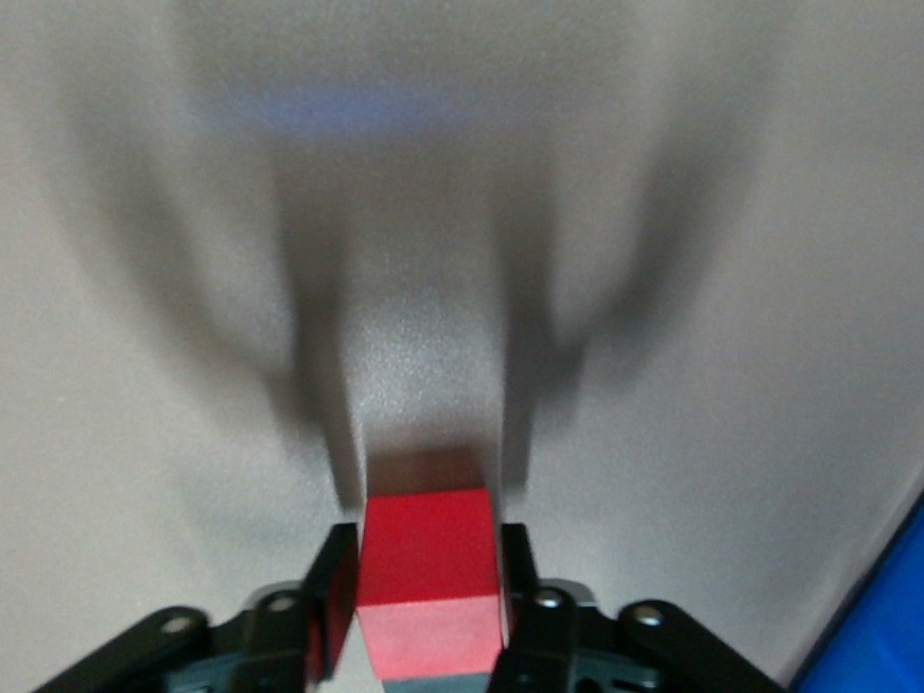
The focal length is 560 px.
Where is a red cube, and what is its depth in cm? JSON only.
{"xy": [428, 599], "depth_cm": 13.1}
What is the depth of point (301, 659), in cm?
9.1
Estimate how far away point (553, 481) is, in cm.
17.4
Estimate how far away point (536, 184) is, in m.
0.120
